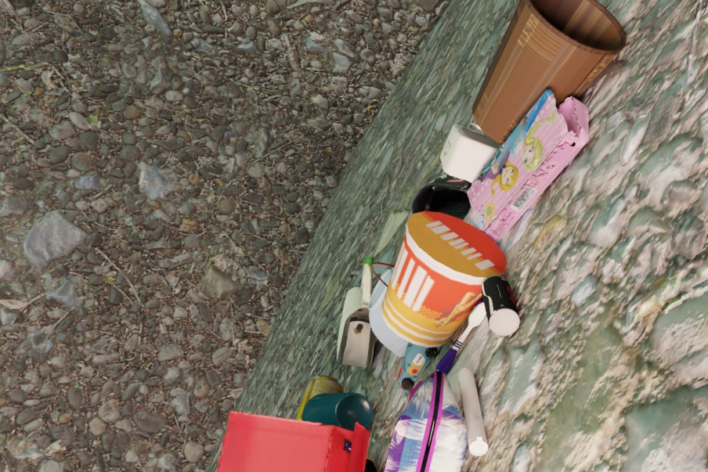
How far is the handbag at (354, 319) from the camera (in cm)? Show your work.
Opposite edges: (367, 257), (361, 367)
True span: about 18.5 cm
Span in pixels = sqrt((367 - 361)^2 + (367 - 257)^2) = 110 px
Focal length: about 720 px
Depth = focal length * true span / span in pixels = 720 * 18.5 / 110 = 121.1 cm
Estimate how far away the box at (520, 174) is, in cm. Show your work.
Opposite edges: (579, 100), (478, 228)
True span: about 19.6 cm
Span in pixels = sqrt((579 - 478)^2 + (228 - 100)^2) = 163 px
Depth = focal length * true span / span in pixels = 720 * 19.6 / 163 = 86.6 cm
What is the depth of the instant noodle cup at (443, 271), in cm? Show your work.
Opposite edges: (462, 219), (422, 346)
True span: about 15.8 cm
Span in pixels = sqrt((462 - 422)^2 + (346 - 219)^2) = 133 px
Depth = focal length * true span / span in pixels = 720 * 15.8 / 133 = 85.5 cm
